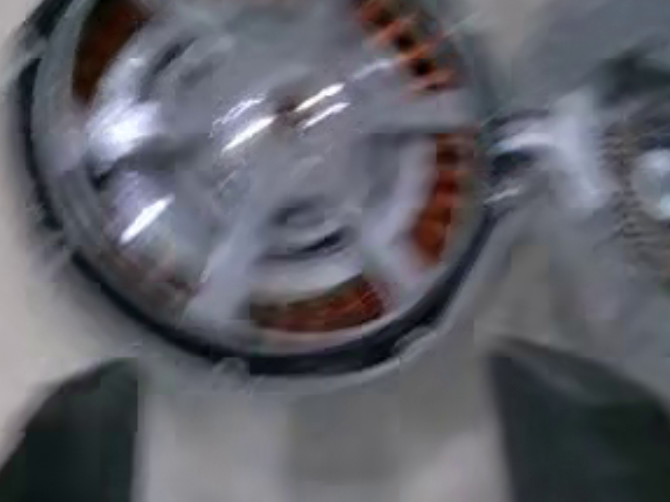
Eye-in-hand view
Between the spot at (x=120, y=1) and the spot at (x=136, y=391), the one that comes first in depth is the spot at (x=136, y=391).
The distance from the camera to the spot at (x=264, y=440) comes out to 6.1 inches.
distance from the spot at (x=190, y=229) to the spot at (x=178, y=166) is roughly 0.4 inches
Along the camera's viewing axis, the spot at (x=421, y=61) is 6.7 inches out.
The camera sees the spot at (x=451, y=274) at a depth of 6.3 inches.
The distance of the spot at (x=120, y=1) from the spot at (x=264, y=440) is about 3.1 inches.
